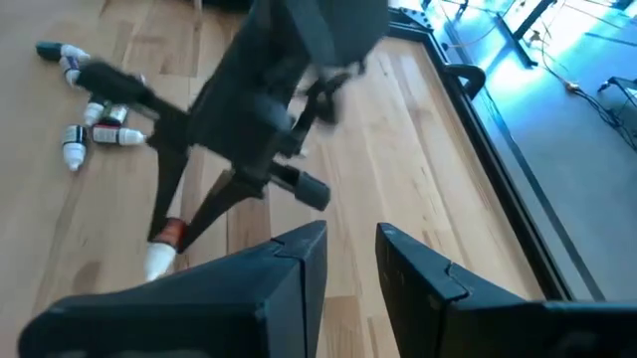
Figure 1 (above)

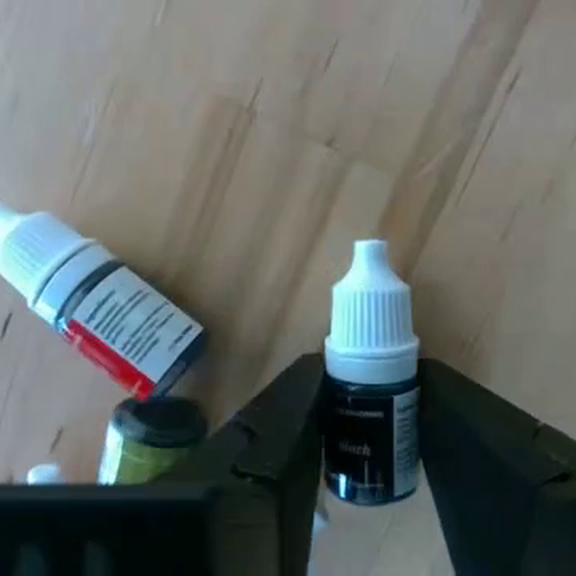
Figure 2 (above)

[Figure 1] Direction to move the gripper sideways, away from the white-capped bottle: right.
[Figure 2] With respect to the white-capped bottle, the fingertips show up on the right side of the frame.
